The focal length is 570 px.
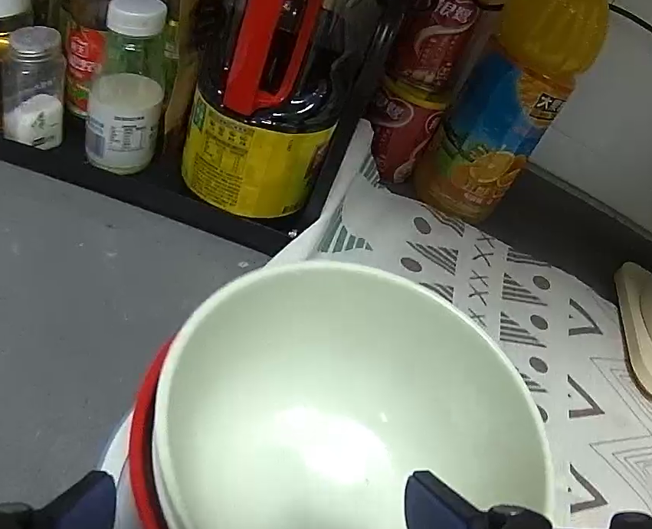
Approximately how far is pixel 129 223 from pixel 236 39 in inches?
6.20

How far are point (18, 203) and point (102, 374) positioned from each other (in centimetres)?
16.0

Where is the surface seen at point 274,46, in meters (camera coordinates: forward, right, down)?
(0.320, -0.027, -0.130)

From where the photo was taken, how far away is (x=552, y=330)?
0.46 m

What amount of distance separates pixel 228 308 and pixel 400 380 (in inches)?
3.45

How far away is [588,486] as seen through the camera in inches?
14.35

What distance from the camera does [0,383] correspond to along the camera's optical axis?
11.17 inches

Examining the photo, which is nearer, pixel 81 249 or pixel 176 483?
pixel 176 483

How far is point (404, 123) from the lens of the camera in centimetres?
47.1

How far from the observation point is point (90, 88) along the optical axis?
0.38 meters

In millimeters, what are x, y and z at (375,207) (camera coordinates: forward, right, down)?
(476, 41, -48)

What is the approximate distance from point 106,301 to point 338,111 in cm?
19.1

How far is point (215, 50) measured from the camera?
34.7 cm

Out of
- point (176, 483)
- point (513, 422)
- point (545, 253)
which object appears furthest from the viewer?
point (545, 253)

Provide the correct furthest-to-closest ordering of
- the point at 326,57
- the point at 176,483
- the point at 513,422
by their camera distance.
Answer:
1. the point at 326,57
2. the point at 513,422
3. the point at 176,483

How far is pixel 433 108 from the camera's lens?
46.1 centimetres

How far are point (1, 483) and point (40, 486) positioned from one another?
22mm

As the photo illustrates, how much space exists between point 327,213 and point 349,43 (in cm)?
11.6

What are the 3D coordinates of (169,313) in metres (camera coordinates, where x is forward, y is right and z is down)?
(0.353, -0.099, 0.030)

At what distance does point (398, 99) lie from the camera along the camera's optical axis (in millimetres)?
460

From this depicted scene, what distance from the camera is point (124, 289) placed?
0.35 m

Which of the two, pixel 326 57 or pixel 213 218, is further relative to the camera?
pixel 213 218

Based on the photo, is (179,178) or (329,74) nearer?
(329,74)
